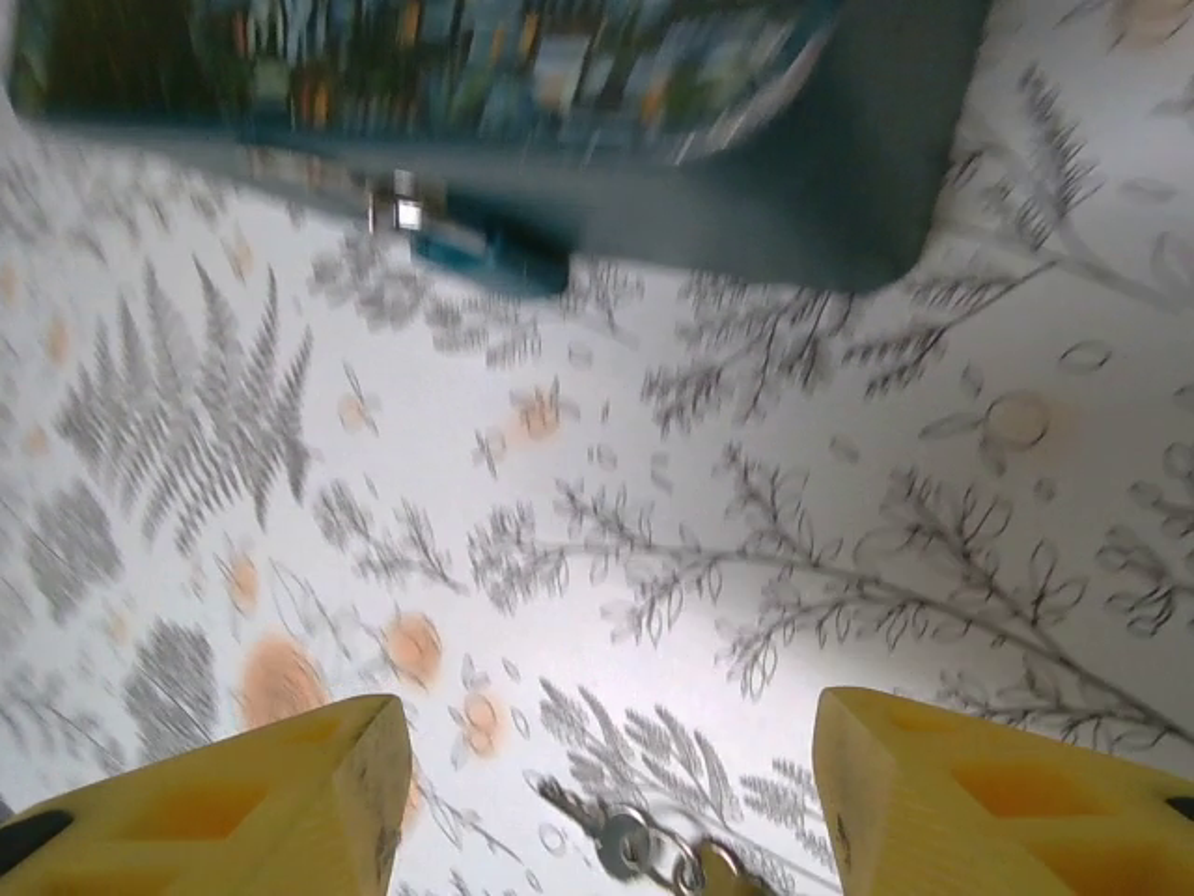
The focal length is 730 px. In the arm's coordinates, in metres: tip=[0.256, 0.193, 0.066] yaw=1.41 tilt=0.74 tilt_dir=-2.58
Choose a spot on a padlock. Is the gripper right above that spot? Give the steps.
Padlock: pixel (476, 249)
Where the gripper would land: (755, 653)
Gap right in the picture ≈ -0.043 m
Gap up in the picture ≈ 0.079 m
Picture right, in the arm's axes = (cos(yaw), sin(yaw)) = (cos(1.41), sin(1.41)) = (0.160, 0.987)
Picture up, in the arm's axes = (-sin(yaw), cos(yaw)) = (-0.987, 0.160)
Move = gap right × picture right + gap up × picture up = -0.043 × (0.160, 0.987) + 0.079 × (-0.987, 0.160) = (-0.085, -0.030) m
New position = tip + move = (0.256, 0.193) + (-0.085, -0.030) = (0.171, 0.163) m
Distance to move = √((-0.085)² + (-0.030)²) = 0.090 m
Lined up (within 0.02 m)? 0.090 ≥ 0.02, so no
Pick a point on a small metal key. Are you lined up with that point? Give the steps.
Small metal key: pixel (625, 850)
Where the gripper would land: (755, 653)
Gap right in the picture ≈ -0.030 m
Gap up in the picture ≈ -0.043 m
Picture right, in the arm's axes = (cos(yaw), sin(yaw)) = (cos(1.41), sin(1.41)) = (0.160, 0.987)
Picture up, in the arm's axes = (-sin(yaw), cos(yaw)) = (-0.987, 0.160)
Move = gap right × picture right + gap up × picture up = -0.030 × (0.160, 0.987) + (-0.043) × (-0.987, 0.160) = (0.038, -0.036) m
New position = tip + move = (0.256, 0.193) + (0.038, -0.036) = (0.294, 0.157) m
Distance to move = √(0.038² + (-0.036)²) = 0.052 m
Lined up (within 0.02 m)? 0.052 ≥ 0.02, so no
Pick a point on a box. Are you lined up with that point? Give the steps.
Box: pixel (784, 168)
Where the gripper would land: (755, 653)
Gap right in the picture ≈ 0.028 m
Gap up in the picture ≈ 0.062 m
Picture right, in the arm's axes = (cos(yaw), sin(yaw)) = (cos(1.41), sin(1.41)) = (0.160, 0.987)
Picture up, in the arm's axes = (-sin(yaw), cos(yaw)) = (-0.987, 0.160)
Move = gap right × picture right + gap up × picture up = 0.028 × (0.160, 0.987) + 0.062 × (-0.987, 0.160) = (-0.057, 0.038) m
New position = tip + move = (0.256, 0.193) + (-0.057, 0.038) = (0.199, 0.231) m
Distance to move = √((-0.057)² + 0.038²) = 0.069 m
Lined up (within 0.02 m)? 0.069 ≥ 0.02, so no
